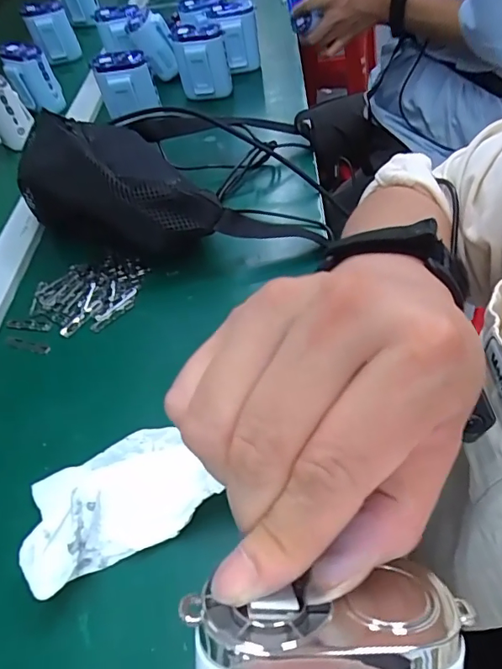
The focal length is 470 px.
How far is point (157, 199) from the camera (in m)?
0.43
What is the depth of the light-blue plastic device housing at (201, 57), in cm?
63.6
